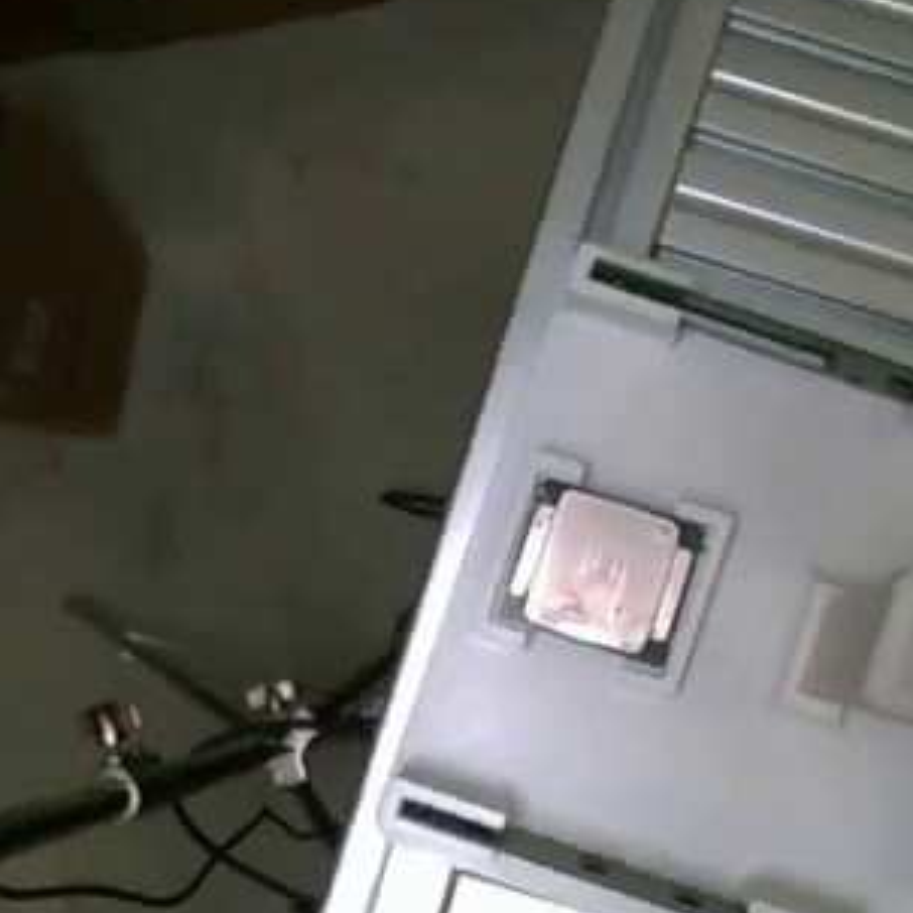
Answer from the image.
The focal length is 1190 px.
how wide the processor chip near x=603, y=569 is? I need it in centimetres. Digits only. 5.1
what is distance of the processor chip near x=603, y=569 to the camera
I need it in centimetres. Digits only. 35.5
